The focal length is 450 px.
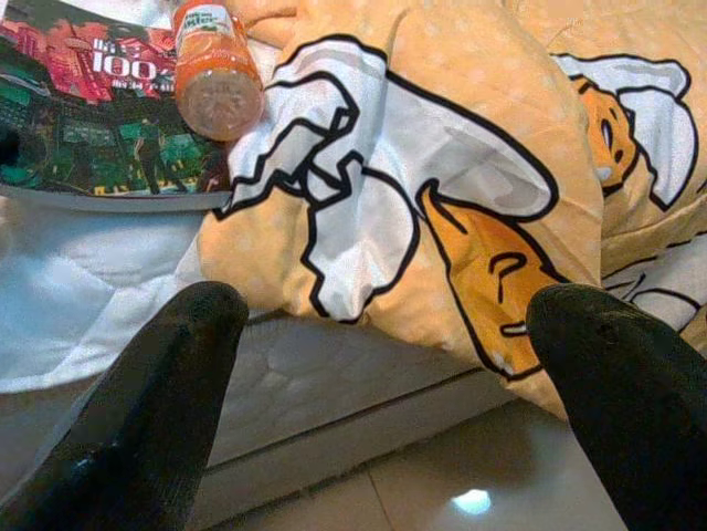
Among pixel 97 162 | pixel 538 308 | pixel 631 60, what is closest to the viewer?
pixel 538 308

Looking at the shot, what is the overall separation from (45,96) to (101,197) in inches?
3.25

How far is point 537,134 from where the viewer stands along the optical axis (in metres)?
0.31

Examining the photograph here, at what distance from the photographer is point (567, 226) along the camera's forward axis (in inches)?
12.65

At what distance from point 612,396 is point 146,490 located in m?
0.07

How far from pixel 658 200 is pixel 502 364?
0.732 feet

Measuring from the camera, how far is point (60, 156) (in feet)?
0.87

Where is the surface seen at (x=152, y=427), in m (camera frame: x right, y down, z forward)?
(-0.027, 0.022, 0.061)

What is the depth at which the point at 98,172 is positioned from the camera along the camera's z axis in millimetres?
272

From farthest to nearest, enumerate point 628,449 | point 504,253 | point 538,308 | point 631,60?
point 631,60 > point 504,253 > point 538,308 > point 628,449

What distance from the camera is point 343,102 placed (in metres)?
0.30

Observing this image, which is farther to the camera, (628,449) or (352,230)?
(352,230)

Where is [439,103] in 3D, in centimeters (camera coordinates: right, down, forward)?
(6.0, -11.1, 31.3)

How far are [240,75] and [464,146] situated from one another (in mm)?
156

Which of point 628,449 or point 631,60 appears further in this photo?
point 631,60

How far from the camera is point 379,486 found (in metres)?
0.75

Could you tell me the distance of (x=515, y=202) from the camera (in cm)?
32.2

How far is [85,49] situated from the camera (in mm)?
328

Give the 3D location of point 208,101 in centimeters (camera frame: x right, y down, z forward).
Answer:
(-9.2, -10.3, 28.9)

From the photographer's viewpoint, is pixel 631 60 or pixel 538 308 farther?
pixel 631 60

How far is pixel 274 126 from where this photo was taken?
0.999 ft

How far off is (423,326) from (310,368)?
142 mm

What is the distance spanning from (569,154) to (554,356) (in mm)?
259
